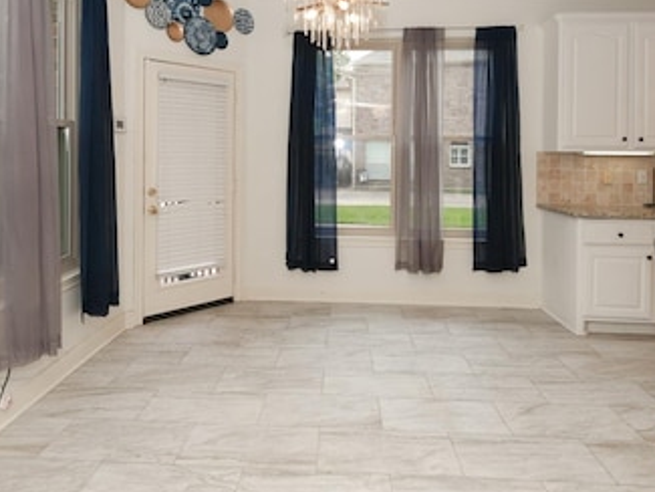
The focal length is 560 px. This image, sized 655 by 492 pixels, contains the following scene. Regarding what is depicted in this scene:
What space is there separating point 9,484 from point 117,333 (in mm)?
1908

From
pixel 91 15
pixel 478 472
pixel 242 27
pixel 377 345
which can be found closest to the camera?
pixel 478 472

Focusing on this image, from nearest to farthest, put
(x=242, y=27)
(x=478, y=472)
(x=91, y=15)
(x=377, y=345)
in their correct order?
1. (x=478, y=472)
2. (x=91, y=15)
3. (x=377, y=345)
4. (x=242, y=27)

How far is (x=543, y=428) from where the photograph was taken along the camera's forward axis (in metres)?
2.80

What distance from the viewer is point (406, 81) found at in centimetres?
467

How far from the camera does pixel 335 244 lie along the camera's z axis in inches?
194

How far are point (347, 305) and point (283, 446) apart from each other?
97.9 inches

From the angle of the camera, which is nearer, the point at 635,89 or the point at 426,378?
the point at 426,378

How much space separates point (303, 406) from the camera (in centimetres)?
300

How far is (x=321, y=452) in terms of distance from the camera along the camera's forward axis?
2541 mm

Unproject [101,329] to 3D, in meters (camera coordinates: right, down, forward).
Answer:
(-1.55, 0.56, 3.90)

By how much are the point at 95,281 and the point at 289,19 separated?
2.73 meters

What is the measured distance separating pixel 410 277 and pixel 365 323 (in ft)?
2.53

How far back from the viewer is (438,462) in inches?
97.4

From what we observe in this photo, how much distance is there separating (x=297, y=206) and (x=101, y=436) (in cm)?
261

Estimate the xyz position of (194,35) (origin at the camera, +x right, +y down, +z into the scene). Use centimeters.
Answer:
(-108, -172, 439)

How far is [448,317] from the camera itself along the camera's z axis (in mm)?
4678

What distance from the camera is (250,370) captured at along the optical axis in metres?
3.49

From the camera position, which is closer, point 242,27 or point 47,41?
point 47,41

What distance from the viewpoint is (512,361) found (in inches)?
146

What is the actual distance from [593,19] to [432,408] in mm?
3237

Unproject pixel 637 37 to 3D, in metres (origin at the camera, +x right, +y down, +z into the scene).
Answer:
(2.39, -1.62, 4.21)
